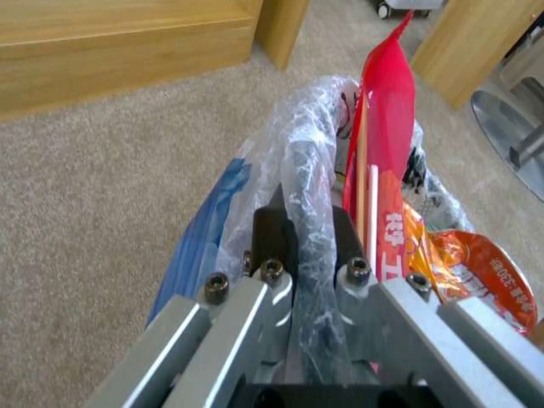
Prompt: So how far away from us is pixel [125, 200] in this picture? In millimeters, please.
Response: 427

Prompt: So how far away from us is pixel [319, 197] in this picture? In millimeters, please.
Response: 117

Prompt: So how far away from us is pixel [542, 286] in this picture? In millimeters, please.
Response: 759

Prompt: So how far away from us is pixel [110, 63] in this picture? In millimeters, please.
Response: 469

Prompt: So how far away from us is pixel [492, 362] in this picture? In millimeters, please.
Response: 66

